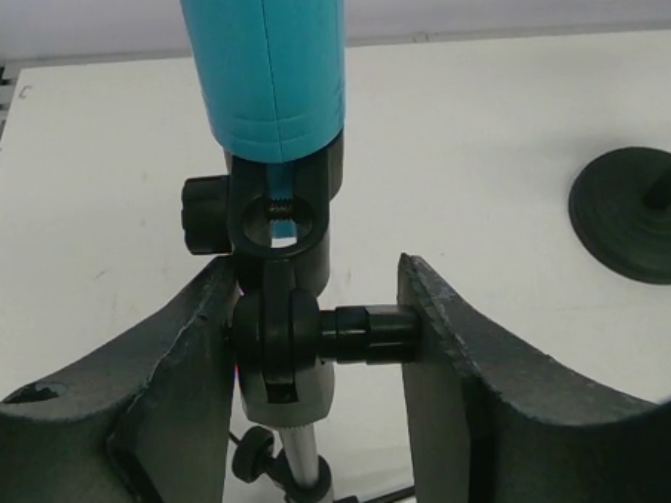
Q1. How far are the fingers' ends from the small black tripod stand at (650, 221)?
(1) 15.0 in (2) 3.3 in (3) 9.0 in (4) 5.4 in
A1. (1)

